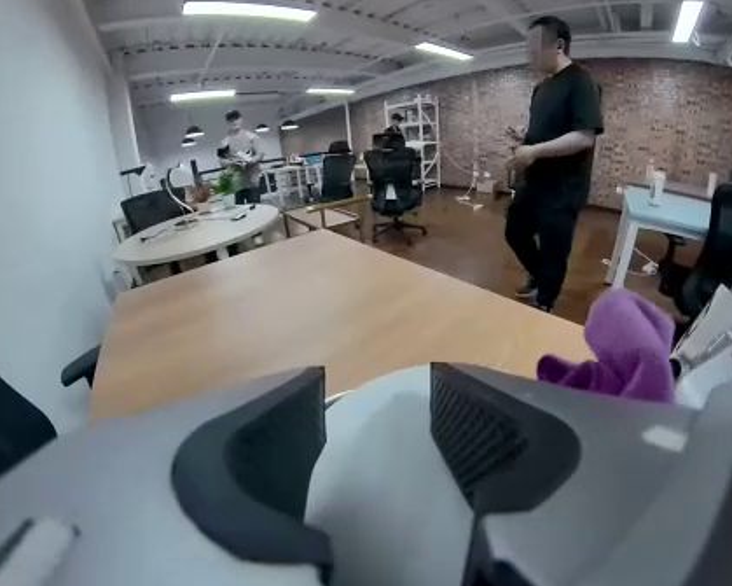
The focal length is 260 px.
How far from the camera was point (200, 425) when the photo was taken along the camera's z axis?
0.057 m

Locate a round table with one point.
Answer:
(191, 230)

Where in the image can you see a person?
(552,181)

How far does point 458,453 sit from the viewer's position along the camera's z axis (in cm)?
9.5

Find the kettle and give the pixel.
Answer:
(376,485)

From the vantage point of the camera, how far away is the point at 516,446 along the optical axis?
66 mm

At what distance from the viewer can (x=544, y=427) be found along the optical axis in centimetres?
5.9

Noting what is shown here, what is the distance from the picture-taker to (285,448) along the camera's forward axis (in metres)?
0.082

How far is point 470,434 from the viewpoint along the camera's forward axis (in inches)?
3.42
